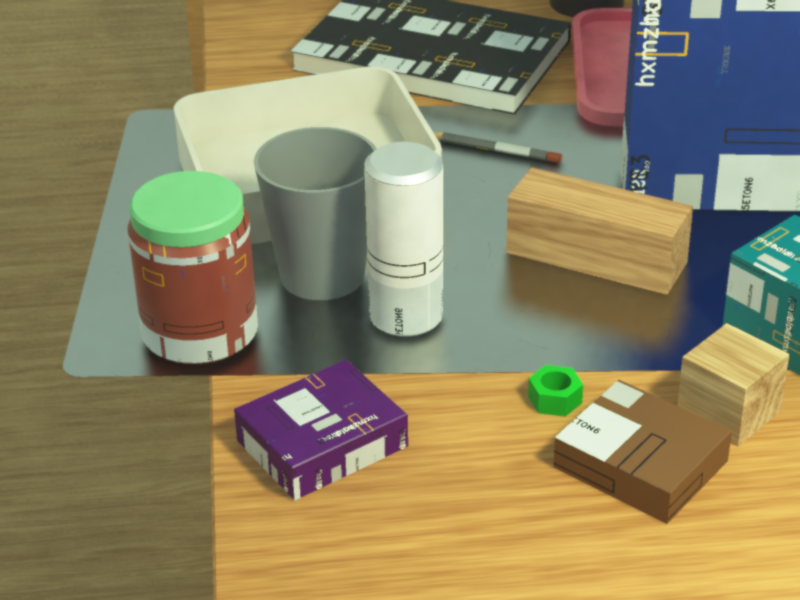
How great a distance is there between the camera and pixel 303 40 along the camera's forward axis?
1.526 m

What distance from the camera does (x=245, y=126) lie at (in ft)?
4.662

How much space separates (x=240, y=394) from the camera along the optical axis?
1151 mm

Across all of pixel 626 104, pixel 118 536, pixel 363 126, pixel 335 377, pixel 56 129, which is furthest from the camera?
pixel 56 129

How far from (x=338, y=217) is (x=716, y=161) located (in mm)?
312

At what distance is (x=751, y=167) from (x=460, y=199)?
22.8cm

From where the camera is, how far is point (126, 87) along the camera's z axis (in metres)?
3.304

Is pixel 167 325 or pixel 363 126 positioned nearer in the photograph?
pixel 167 325

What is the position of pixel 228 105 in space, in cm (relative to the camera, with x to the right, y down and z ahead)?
(-14.3, -16.2, 140.5)

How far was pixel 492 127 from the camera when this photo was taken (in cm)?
143.4

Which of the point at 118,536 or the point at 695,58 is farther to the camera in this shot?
the point at 118,536

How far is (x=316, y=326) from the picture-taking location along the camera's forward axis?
3.973 ft

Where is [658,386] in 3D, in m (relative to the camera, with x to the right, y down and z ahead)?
(0.176, 0.059, 1.151)

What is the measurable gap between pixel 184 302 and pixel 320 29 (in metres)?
0.480

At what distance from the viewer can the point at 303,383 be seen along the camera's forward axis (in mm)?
1114

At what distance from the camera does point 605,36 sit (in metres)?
1.558

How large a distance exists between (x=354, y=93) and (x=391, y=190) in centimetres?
32.8
